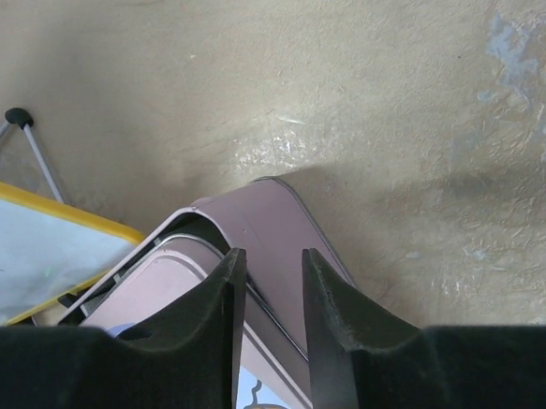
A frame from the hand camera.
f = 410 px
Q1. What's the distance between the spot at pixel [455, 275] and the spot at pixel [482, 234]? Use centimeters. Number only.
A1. 2.2

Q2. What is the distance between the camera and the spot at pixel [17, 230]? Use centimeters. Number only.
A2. 20.6

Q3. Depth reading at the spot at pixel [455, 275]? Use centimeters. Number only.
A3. 17.2

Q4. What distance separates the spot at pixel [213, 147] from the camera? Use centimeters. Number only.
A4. 22.4

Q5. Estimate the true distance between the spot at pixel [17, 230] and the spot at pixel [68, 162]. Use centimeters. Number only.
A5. 10.4

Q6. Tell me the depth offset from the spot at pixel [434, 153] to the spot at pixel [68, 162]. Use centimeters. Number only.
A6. 13.4

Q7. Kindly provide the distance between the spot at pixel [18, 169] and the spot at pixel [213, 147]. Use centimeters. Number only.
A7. 21.2

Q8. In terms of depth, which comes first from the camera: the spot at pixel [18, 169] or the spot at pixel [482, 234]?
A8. spot at pixel [482, 234]

